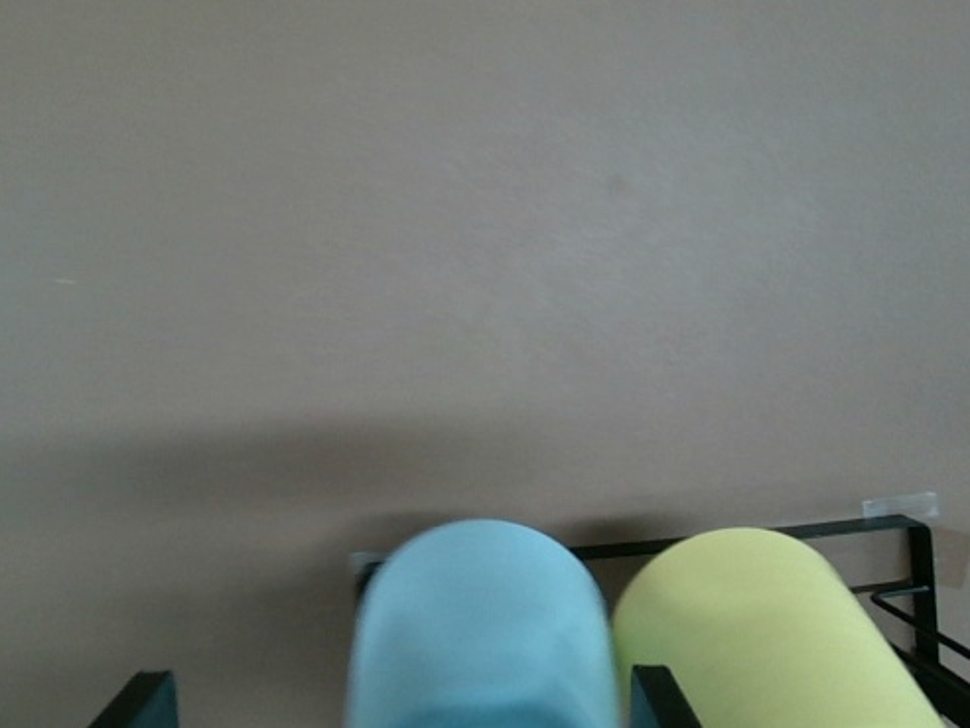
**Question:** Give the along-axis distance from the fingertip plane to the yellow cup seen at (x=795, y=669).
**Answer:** 0.010 m

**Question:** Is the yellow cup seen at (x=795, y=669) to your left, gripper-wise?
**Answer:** Nope

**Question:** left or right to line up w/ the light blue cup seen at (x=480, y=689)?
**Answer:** Right

